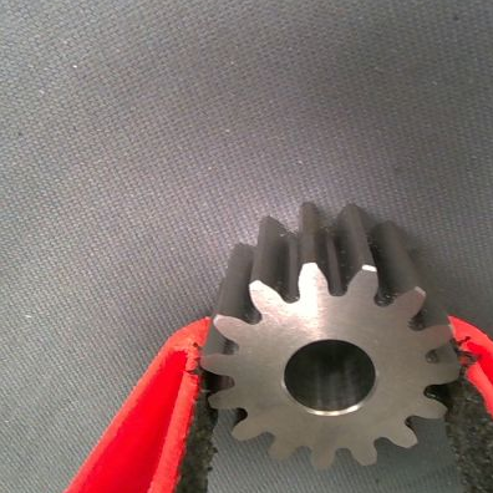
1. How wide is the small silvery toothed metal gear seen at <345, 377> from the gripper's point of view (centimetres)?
Around 4.0 centimetres
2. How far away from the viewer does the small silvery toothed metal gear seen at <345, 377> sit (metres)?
Around 0.084 metres
